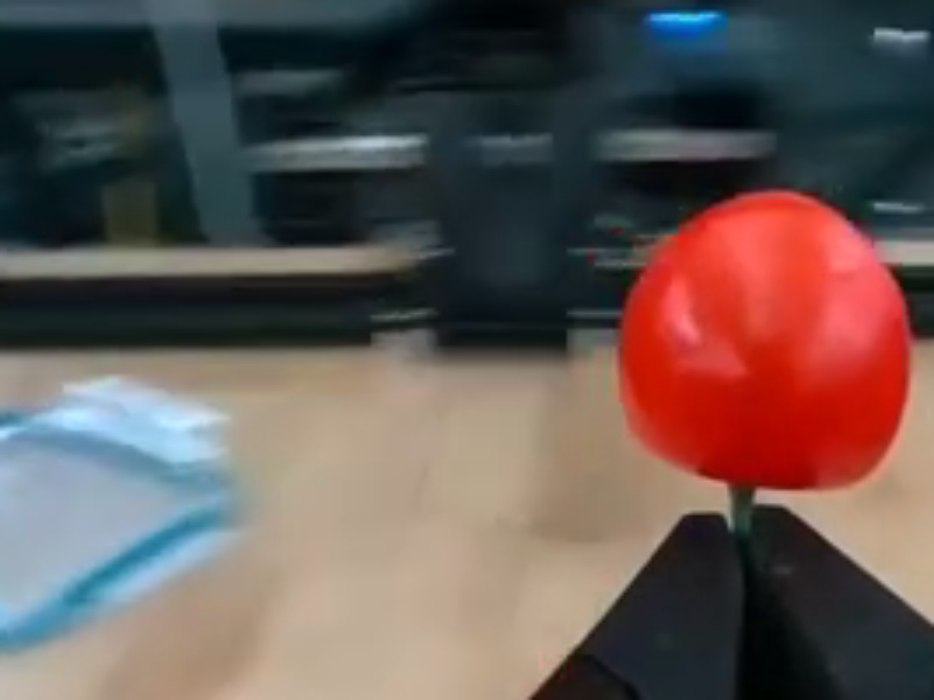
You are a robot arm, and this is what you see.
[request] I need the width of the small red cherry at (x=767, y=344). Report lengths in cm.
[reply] 2.7 cm.
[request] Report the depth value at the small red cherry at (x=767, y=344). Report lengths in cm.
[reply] 9.5 cm.
